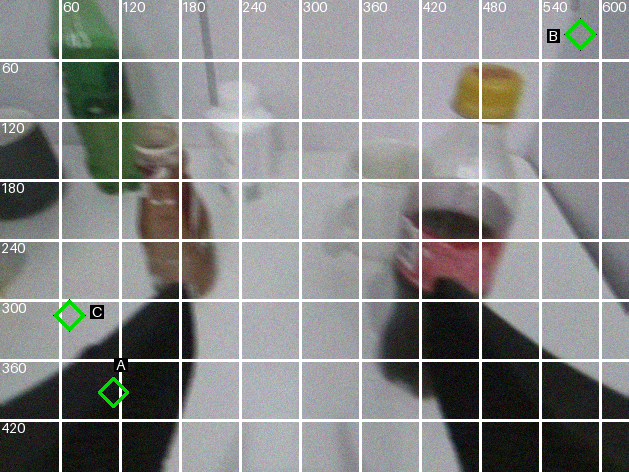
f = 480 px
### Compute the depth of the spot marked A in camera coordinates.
77 mm

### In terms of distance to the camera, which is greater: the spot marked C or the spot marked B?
the spot marked B

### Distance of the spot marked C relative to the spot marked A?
351 mm

